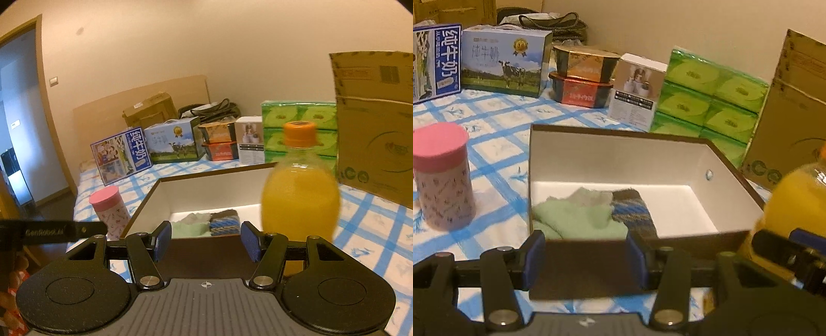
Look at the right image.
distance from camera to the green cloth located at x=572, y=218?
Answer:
around 0.398 m
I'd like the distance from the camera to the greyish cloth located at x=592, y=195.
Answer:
around 0.444 m
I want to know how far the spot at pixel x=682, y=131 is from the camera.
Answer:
around 0.719 m
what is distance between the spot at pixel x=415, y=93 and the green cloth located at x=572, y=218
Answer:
around 0.624 m
